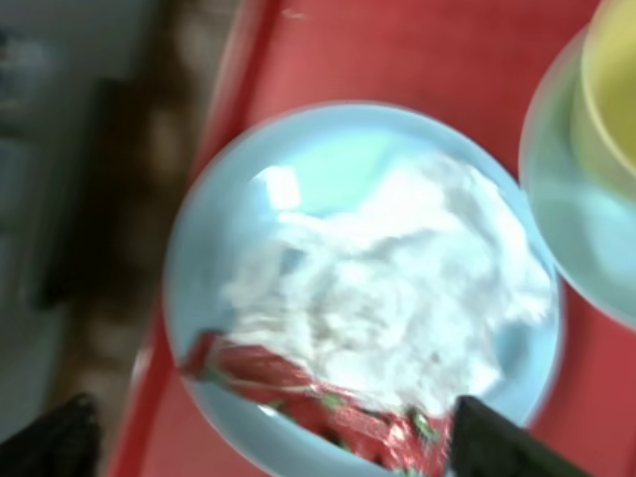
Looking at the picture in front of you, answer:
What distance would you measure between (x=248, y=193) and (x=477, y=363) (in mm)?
141

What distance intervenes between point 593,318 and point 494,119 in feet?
0.32

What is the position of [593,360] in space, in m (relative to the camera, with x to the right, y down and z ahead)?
(0.117, 0.052, 0.216)

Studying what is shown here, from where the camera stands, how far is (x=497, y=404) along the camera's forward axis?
0.22 m

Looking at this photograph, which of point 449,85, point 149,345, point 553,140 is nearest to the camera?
point 553,140

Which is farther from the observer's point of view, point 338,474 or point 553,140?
point 338,474

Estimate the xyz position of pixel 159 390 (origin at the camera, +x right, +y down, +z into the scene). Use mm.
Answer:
(-97, 92, 286)

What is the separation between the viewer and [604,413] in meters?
0.21

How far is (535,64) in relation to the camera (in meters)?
0.22

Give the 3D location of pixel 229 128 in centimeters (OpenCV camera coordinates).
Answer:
(-5.1, -6.2, 27.1)

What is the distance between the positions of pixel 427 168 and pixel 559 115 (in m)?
0.06

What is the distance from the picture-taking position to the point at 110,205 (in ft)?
0.98

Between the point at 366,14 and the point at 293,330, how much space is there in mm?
167

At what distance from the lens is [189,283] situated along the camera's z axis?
0.27 m

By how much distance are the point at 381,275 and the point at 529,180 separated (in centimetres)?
7.9

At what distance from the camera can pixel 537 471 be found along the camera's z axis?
0.07 m

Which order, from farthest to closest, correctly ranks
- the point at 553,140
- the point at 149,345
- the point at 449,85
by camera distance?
the point at 149,345
the point at 449,85
the point at 553,140

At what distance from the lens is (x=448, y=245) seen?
229 millimetres

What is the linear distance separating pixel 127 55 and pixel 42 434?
0.874 feet

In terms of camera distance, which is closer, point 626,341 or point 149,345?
point 626,341

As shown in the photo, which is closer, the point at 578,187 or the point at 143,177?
the point at 578,187

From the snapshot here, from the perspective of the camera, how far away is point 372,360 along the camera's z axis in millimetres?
243

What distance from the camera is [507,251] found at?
0.22m
